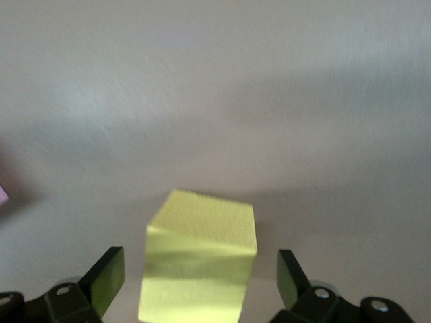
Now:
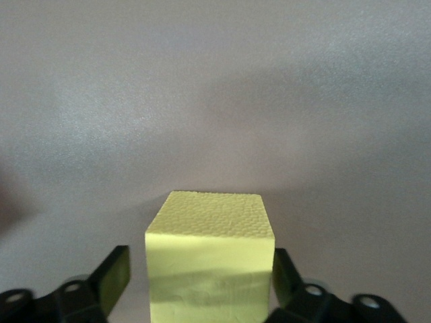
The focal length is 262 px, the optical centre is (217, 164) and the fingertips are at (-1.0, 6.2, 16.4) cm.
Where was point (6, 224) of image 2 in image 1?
[14, 206]
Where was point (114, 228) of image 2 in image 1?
[114, 220]
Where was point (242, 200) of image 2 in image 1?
[235, 208]
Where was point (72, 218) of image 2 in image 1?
[74, 206]
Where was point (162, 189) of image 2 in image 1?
[164, 185]
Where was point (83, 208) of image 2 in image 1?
[85, 198]
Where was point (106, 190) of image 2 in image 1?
[109, 183]
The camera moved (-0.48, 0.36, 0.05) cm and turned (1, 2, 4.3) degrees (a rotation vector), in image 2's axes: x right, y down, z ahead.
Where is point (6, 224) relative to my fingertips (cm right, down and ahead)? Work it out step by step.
Same point in image 1: (14, 206)
Lens distortion: small
With the camera's turn undone = (14, 206) rotated by (-1, -2, -4.3) degrees = (2, 228)
Parallax in x = 2 - 6 = -4 px, too small to triangulate
Depth ≈ 18.9 cm
Right of the camera ≈ -15.4 cm
Down from the camera ≈ 4.4 cm
Offset = (right, down, depth) - fingertips = (-15.4, 4.4, 18.9) - (-1.0, 6.2, 16.4) = (-14.4, -1.8, 2.5) cm
Between the fingers? no
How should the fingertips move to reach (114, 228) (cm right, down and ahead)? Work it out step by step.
Same point in image 1: (114, 220)
Lens distortion: small
With the camera's turn undone = (114, 220) rotated by (-1, -2, -4.3) degrees = (108, 234)
Parallax in x = 108 - 114 = -6 px, too small to triangulate
Depth ≈ 18.6 cm
Right of the camera = (x - centre x) × depth / focal length = (114 - 217) × 18.6 / 262 = -7.3 cm
Down from the camera = (y - centre y) × depth / focal length = (228 - 164) × 18.6 / 262 = 4.5 cm
Offset = (right, down, depth) - fingertips = (-7.3, 4.5, 18.6) - (-1.0, 6.2, 16.4) = (-6.3, -1.7, 2.2) cm
Between the fingers? no
